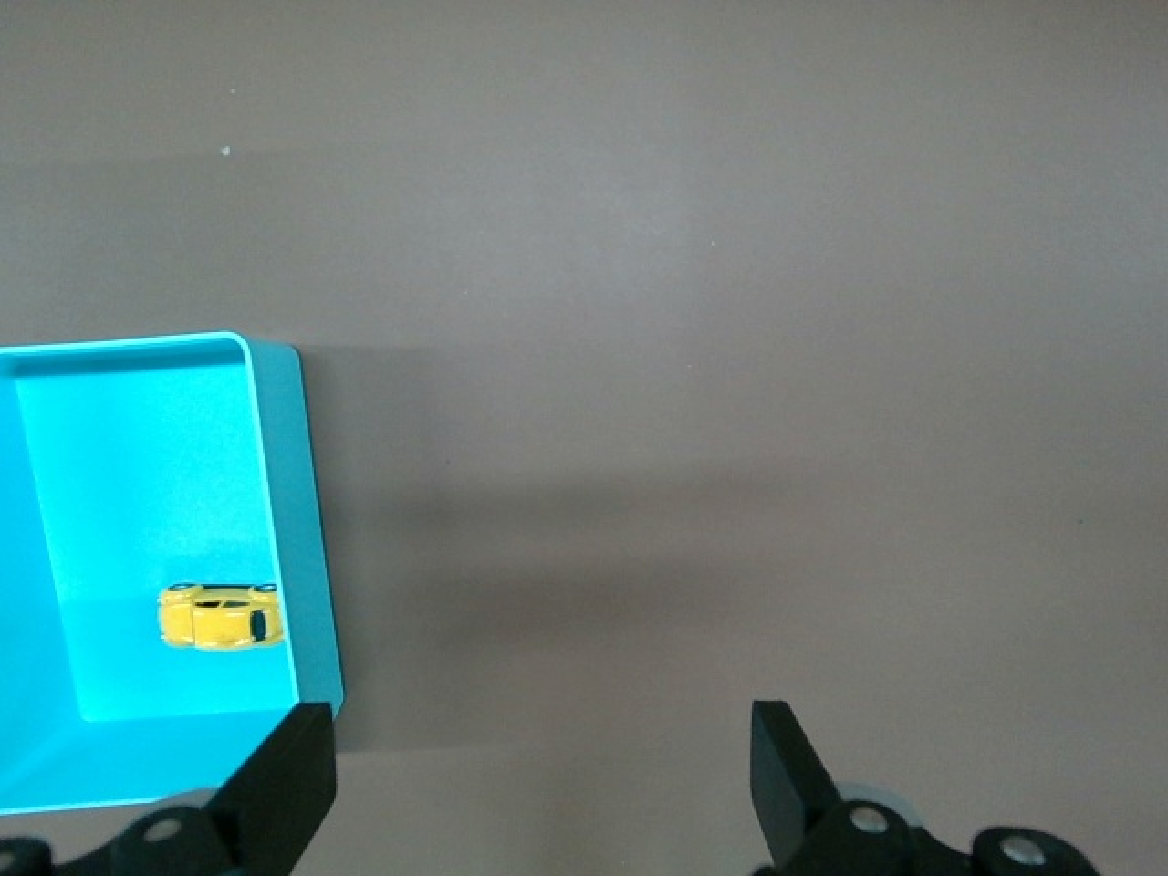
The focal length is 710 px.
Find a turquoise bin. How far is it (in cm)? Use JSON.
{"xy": [156, 455], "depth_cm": 55.5}
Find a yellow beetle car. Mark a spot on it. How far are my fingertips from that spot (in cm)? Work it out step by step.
Where the fingertips would meet: pixel (545, 713), depth ~ 16.4 cm
Yellow beetle car: pixel (201, 615), depth ~ 53.1 cm
Forward = object depth - fingertip depth = 53.1 - 16.4 = 36.7 cm
Right of the fingertips ~ -28.3 cm
Down from the fingertips ~ 6.6 cm
Total distance = sqrt(forward**2 + right**2 + down**2) = sqrt(36.7**2 + (-28.3)**2 + 6.6**2) = 46.8 cm
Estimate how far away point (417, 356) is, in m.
0.544
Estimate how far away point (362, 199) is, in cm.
52.5
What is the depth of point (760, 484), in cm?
56.3
